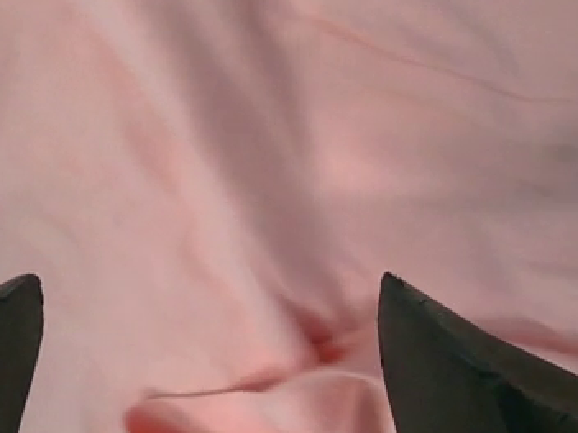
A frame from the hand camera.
1. Is the spot at pixel 261,2 further back in the scene than the spot at pixel 255,412?
No.
2. If you stretched a string from the spot at pixel 401,246 straight to the spot at pixel 401,235, how long would it be? In cm, please.
0.4 centimetres.
3. Tell me the distance from the camera to the spot at pixel 201,271. In cm, please.
25.3 centimetres.
4. What's the z-distance of the spot at pixel 401,246 from the camera? In cm, please.
23.5 centimetres.
5. distance camera the spot at pixel 567,176
In cm, please.
21.8 centimetres.
6. How far does the spot at pixel 255,412 sit from the spot at pixel 261,2? In cm, please.
16.0 centimetres.
7. Please give distance of the spot at pixel 514,135 from the spot at pixel 201,271. In cm, please.
12.4 centimetres.
8. What depth would a depth sensor at the camera report for the spot at pixel 401,235? In cm, please.
23.4 centimetres.
